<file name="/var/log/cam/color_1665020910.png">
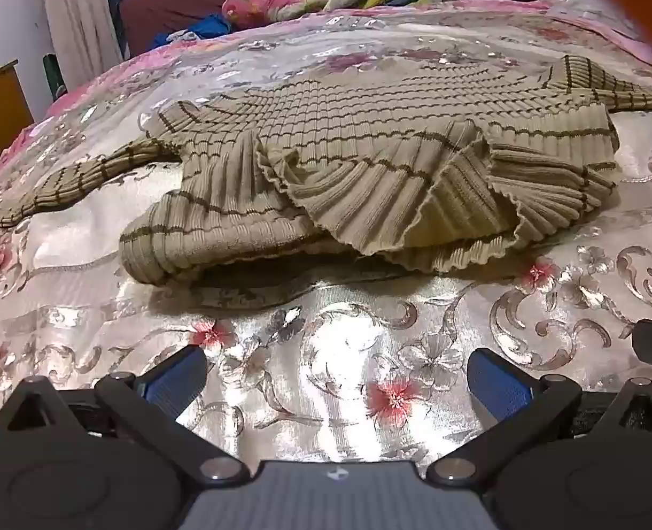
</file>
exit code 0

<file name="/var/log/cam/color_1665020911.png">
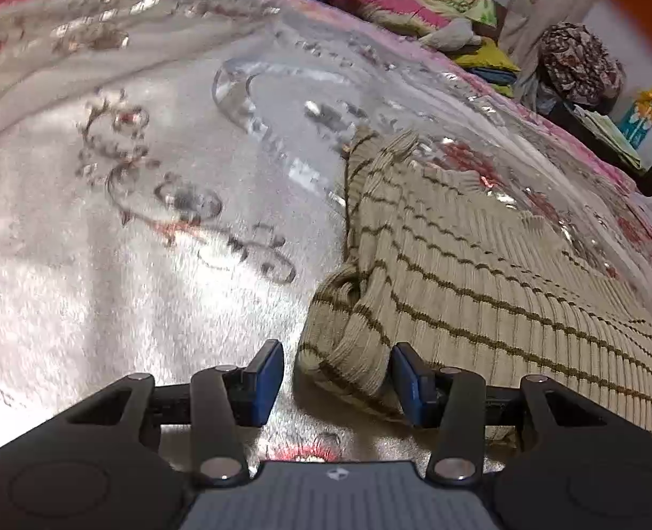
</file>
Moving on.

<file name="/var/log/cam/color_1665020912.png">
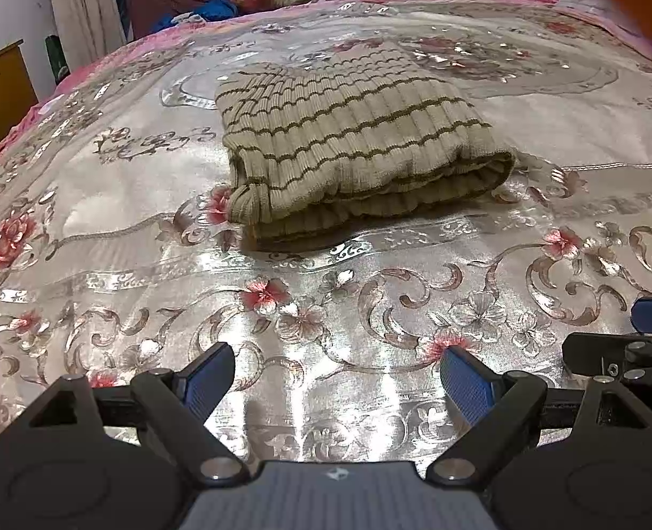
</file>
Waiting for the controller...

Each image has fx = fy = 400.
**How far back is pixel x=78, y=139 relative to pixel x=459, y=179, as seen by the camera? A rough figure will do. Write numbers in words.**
Two hundred twenty-three millimetres.

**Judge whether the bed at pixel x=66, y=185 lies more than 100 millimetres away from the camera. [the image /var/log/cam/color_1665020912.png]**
Yes.

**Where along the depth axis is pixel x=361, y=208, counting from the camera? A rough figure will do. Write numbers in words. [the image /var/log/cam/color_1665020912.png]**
Two hundred forty-five millimetres.

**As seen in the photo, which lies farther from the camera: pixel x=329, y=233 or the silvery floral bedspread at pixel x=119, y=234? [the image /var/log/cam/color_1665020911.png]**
Pixel x=329, y=233.

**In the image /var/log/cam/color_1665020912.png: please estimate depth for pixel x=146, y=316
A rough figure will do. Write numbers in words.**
Two hundred nineteen millimetres.

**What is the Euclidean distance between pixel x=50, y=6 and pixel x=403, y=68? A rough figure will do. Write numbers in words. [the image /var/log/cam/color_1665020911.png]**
Six hundred thirteen millimetres.

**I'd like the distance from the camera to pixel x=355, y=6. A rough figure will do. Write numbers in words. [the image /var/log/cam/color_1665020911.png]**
One thousand four hundred twenty-three millimetres.

